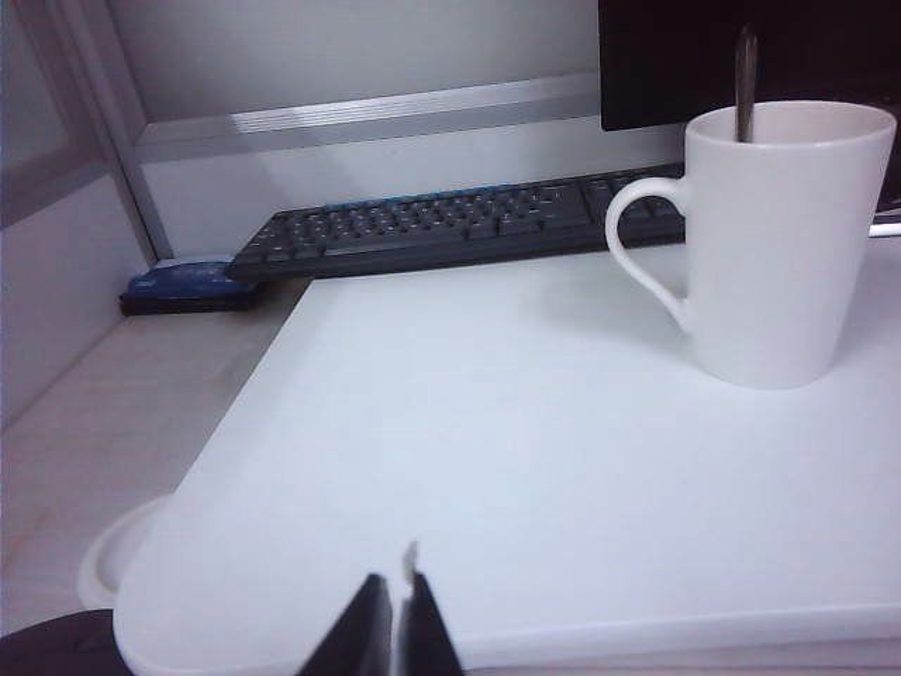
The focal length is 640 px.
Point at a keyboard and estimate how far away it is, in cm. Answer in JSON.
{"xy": [493, 224], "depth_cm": 50.3}
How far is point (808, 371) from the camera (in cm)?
31.6
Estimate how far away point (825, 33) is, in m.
0.43
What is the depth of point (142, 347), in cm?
56.1
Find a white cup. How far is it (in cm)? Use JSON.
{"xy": [777, 207], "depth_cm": 27.1}
